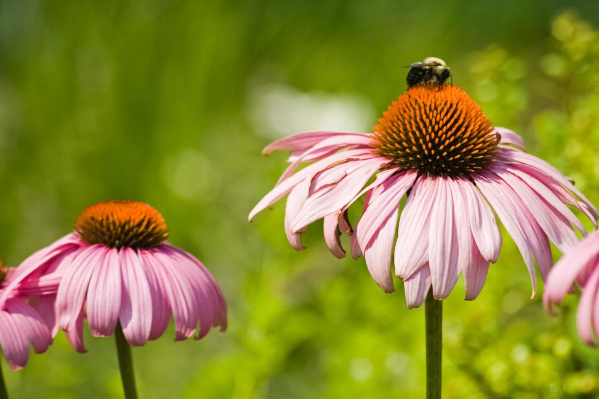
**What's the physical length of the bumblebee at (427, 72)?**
0.014 m

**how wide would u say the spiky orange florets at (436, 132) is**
0.034 m

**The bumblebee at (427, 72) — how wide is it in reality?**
0.008 m

